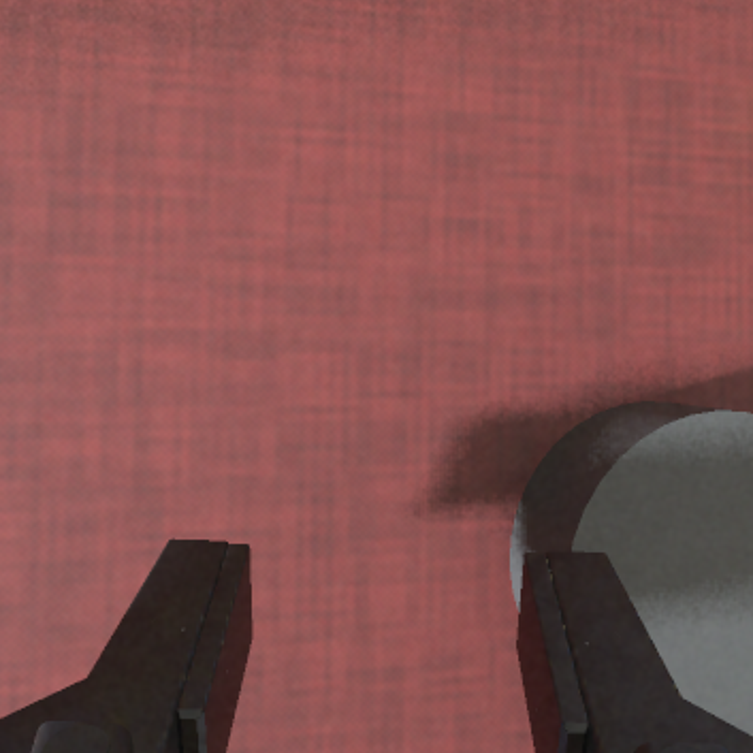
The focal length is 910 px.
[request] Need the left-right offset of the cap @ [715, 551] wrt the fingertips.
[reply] right: 0.040 metres
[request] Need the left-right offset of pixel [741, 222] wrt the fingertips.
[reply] right: 0.052 metres
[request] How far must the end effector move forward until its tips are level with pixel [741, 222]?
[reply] ~0.053 metres
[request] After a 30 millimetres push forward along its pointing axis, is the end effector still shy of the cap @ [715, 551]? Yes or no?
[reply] no
